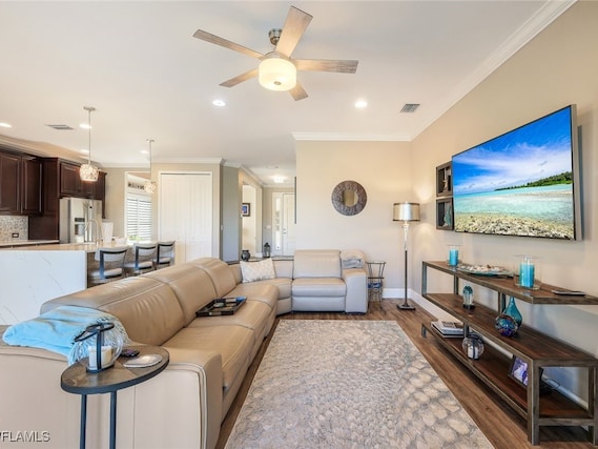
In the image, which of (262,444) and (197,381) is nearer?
(197,381)

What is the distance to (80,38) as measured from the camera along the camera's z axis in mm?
2395

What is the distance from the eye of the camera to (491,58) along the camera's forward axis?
8.05 feet

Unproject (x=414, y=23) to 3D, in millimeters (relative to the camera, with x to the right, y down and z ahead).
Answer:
(885, -1528, 2069)

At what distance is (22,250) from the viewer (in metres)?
3.76

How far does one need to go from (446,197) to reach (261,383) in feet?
9.42

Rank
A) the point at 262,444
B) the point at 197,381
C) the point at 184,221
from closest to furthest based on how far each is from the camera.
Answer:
1. the point at 197,381
2. the point at 262,444
3. the point at 184,221

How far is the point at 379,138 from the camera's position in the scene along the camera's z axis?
4.78 m

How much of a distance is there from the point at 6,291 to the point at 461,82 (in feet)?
19.8

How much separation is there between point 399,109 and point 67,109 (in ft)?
14.8

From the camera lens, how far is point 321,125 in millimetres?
4390

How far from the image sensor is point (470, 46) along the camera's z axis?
7.65ft

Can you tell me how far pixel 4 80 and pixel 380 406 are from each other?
4.85 m

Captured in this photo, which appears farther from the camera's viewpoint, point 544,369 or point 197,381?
point 544,369

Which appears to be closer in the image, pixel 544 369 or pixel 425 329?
pixel 544 369

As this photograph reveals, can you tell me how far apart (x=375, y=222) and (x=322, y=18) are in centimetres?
334

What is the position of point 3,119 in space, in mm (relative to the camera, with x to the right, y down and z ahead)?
(-4360, -1556, 4354)

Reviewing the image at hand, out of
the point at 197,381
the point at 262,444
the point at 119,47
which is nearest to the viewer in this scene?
the point at 197,381

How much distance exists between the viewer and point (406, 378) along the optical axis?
2.27 meters

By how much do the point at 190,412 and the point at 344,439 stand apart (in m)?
0.93

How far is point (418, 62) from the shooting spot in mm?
2578

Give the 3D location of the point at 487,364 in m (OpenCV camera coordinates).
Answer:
(1.52, 1.13, 2.17)

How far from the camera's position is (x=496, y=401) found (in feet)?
6.36
